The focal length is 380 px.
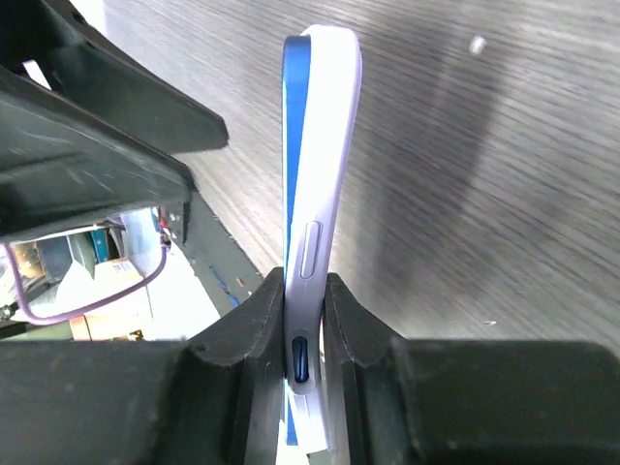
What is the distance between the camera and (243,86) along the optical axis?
253 millimetres

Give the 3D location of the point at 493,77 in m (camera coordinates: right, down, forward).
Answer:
(0.058, -0.049, 0.119)

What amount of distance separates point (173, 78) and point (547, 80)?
33.9 cm

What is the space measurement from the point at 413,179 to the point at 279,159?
0.343 ft

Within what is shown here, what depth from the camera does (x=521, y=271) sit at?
0.126m

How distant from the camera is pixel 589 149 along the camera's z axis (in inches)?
4.04

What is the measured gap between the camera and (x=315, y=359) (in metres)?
0.118

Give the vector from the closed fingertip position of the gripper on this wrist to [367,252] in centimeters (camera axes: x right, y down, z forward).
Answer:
(3.1, -0.8, 3.9)

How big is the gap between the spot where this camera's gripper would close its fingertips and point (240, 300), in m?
0.206

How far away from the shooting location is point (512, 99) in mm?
116

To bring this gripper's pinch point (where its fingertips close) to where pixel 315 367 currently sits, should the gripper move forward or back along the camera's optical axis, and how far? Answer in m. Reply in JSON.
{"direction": "back", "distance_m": 0.031}

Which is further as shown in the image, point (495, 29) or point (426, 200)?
point (426, 200)

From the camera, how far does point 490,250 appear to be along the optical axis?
0.133 meters

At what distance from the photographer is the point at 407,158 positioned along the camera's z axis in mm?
155

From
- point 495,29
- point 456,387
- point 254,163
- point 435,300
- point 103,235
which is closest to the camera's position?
point 456,387

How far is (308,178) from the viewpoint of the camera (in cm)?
9.7

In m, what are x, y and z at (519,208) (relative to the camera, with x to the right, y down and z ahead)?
(0.067, -0.008, 0.122)

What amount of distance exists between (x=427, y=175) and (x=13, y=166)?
15.5 centimetres

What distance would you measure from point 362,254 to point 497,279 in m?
0.070

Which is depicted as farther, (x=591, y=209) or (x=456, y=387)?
(x=591, y=209)

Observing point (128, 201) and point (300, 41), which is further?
point (128, 201)

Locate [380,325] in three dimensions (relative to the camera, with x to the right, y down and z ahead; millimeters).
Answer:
(16, 22, 89)

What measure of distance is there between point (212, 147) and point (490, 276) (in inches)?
5.47

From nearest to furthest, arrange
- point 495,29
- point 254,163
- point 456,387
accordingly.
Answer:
1. point 456,387
2. point 495,29
3. point 254,163

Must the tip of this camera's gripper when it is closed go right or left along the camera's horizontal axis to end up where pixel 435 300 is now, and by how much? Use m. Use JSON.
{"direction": "right", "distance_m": 0.055}

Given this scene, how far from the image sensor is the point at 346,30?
9.0cm

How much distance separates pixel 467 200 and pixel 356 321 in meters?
0.072
